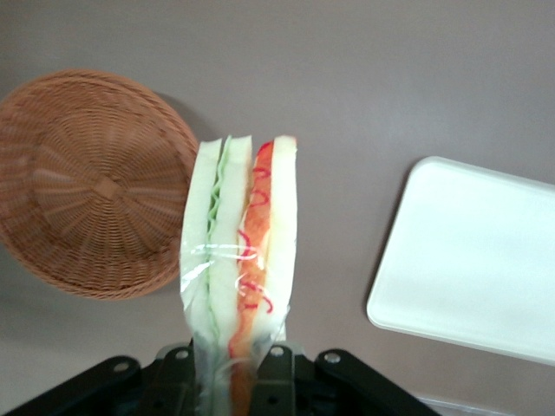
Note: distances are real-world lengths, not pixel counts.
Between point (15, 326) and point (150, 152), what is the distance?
0.360m

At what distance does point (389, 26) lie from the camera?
42.9cm

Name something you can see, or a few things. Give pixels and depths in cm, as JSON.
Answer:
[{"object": "cream tray", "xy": [473, 260], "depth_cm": 50.3}, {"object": "round reddish-brown basket", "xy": [88, 182], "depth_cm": 45.5}, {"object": "wrapped sandwich", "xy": [240, 260], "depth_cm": 13.3}]

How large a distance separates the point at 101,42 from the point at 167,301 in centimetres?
36.9

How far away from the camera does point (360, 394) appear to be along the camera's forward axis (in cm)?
9.3

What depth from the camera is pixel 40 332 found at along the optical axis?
0.525m

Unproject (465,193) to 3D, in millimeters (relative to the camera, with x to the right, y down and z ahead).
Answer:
(265, -27, 479)

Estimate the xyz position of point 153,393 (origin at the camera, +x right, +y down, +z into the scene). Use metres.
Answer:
(-0.032, 0.045, 0.083)

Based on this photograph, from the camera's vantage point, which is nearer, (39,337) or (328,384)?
(328,384)

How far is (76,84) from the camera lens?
39.6 cm

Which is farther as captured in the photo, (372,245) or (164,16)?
(372,245)

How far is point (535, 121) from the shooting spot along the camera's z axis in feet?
1.505

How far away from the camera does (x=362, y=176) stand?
47.4 centimetres

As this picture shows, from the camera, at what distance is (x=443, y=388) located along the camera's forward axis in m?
0.559

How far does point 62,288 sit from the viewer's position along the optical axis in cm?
45.2

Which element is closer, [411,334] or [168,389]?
[168,389]

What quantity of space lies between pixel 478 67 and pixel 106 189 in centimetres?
52.5

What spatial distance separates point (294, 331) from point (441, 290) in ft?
0.775
